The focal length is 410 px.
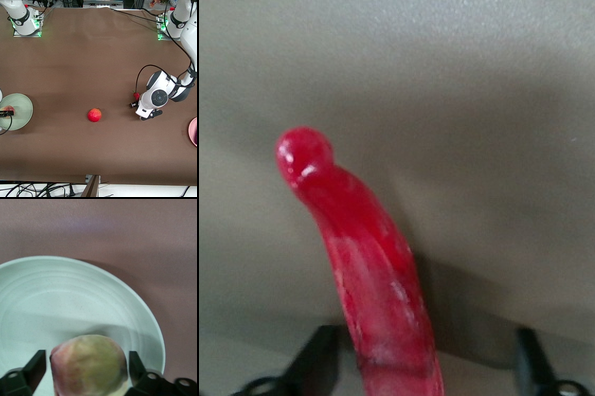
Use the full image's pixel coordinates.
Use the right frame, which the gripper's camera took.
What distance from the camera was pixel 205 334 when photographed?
16.6 cm

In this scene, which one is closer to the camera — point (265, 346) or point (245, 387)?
point (245, 387)

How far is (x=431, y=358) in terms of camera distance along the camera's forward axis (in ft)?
0.461

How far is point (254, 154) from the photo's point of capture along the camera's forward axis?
13.6cm

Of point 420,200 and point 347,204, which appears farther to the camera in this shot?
point 420,200

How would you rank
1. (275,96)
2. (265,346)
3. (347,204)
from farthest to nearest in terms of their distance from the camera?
1. (265,346)
2. (275,96)
3. (347,204)

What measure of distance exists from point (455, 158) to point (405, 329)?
2.21 inches

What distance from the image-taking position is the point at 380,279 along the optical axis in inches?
4.85

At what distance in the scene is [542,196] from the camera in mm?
126

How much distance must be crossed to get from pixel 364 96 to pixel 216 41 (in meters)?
0.045

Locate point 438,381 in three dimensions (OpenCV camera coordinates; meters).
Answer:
(0.015, 0.065, 0.146)

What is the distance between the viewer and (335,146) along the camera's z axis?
131mm

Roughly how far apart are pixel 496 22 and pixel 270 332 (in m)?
0.134

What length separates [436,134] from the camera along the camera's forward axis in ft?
0.407

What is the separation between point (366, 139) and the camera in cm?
12.8

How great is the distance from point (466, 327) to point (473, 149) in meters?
0.066

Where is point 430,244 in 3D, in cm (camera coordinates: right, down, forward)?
(1.1, 1.6, 13.8)
